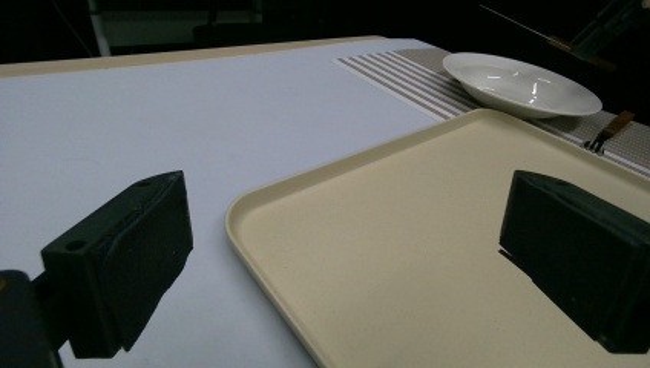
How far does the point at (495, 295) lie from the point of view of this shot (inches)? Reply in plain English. The point at (495, 295) has a depth from the camera of 8.3 in.
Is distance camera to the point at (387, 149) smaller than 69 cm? Yes
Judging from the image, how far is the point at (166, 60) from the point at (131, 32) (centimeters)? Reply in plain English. The Euclidean distance from the point at (166, 60) to the point at (131, 32) measures 133.7 cm.
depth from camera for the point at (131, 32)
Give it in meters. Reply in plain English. The estimated depth of the point at (131, 32) from the camera is 1.484 m.
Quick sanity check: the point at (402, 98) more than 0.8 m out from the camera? No
